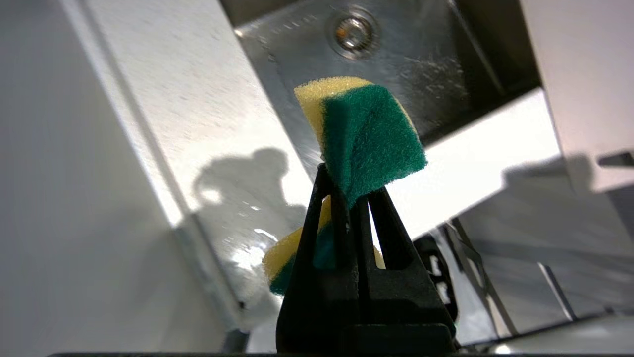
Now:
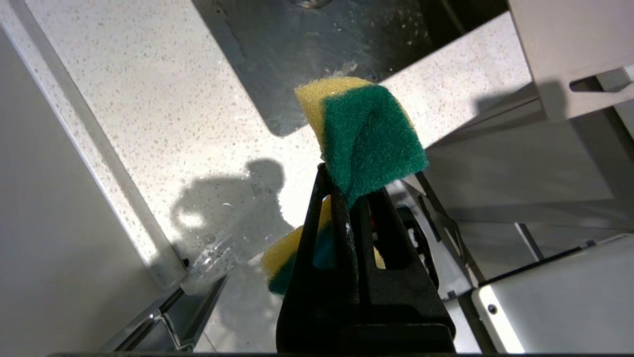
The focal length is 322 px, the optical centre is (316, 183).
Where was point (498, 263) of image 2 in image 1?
[520, 298]
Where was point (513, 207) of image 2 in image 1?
[538, 248]
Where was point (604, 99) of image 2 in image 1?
[632, 176]
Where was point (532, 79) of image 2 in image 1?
[560, 153]
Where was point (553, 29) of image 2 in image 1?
[584, 106]
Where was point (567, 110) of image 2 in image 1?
[593, 184]
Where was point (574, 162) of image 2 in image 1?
[601, 219]
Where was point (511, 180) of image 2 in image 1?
[538, 224]
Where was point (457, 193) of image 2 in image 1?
[483, 227]
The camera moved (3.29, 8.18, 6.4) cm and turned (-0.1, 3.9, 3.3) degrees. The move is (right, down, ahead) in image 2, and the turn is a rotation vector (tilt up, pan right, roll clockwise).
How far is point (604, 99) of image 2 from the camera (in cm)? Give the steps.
Same point in image 1: (632, 176)
Lens distortion: small
With the camera's turn undone = (632, 176) rotated by (0.1, -3.9, -3.3) degrees = (591, 159)
Parallax in y = 159 - 99 = 60 px
Pixels from centre = 159 - 183 = -24 px
Depth = (focal length · move down - pixels from centre · move ahead) / parallax = (322 · 8.18 - (-24) · 6.4) / 60 = (2633.96 - (-153.6)) / 60 = 2787.56 / 60 = 46.5 cm
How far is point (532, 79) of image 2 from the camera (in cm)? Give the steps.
Same point in image 1: (560, 153)
Lens distortion: small
With the camera's turn undone = (560, 153) rotated by (0.1, -3.9, -3.3) degrees = (525, 141)
Parallax in y = 141 - 79 = 62 px
Pixels from centre = 141 - 183 = -42 px
Depth = (focal length · move down - pixels from centre · move ahead) / parallax = (322 · 8.18 - (-42) · 6.4) / 62 = (2633.96 - (-268.8)) / 62 = 2902.76 / 62 = 46.8 cm
